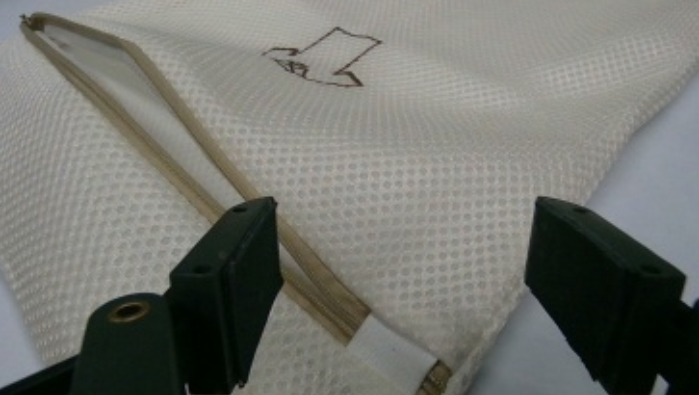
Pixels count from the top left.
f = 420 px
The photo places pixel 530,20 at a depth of 24.2 centimeters.
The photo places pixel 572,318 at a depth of 7.9 centimeters.
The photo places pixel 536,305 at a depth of 12.6 centimeters.
